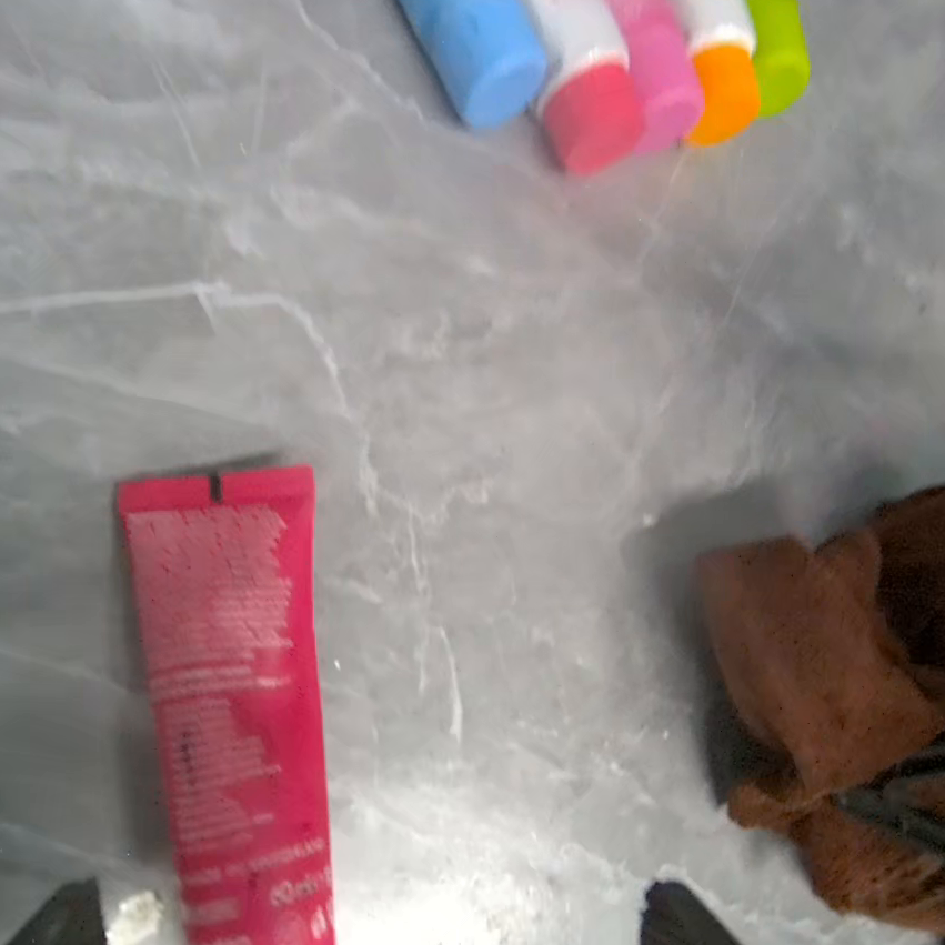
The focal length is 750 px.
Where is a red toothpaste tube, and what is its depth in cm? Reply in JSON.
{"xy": [217, 533], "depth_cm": 16.4}
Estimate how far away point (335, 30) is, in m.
0.225
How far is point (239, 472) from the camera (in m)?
0.175
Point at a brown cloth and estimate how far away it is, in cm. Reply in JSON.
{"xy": [876, 630], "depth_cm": 20.0}
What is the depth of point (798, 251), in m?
0.292
